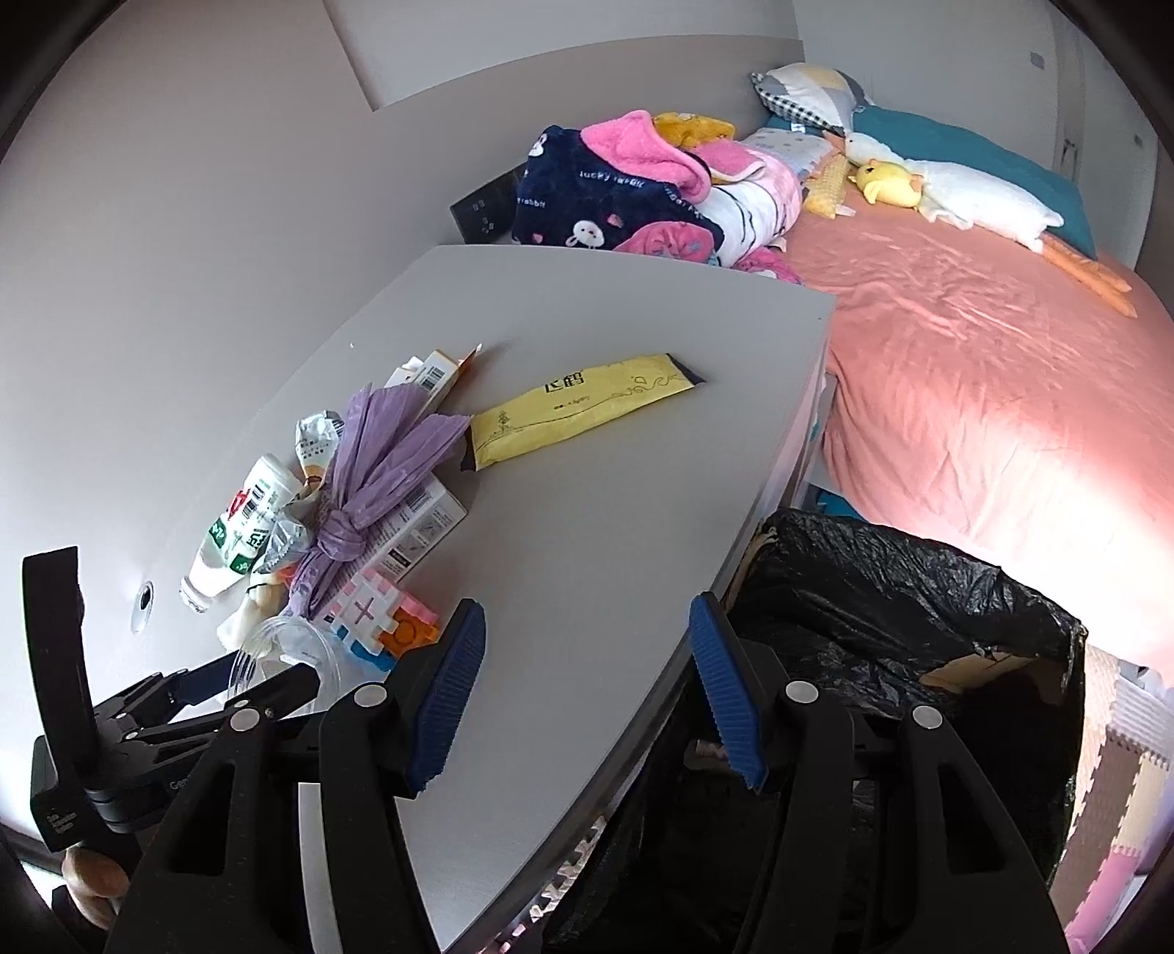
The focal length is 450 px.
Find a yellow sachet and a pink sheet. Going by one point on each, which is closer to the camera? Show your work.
Yellow sachet: pixel (569, 405), depth ≈ 25.7 cm
Pink sheet: pixel (955, 352), depth ≈ 57.1 cm
Compare the depths: 25.7 < 57.1
Closer: yellow sachet
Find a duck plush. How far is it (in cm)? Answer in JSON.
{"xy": [886, 183], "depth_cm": 80.8}
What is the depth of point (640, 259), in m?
0.369
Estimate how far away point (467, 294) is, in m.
0.407
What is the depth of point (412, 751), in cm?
6.5
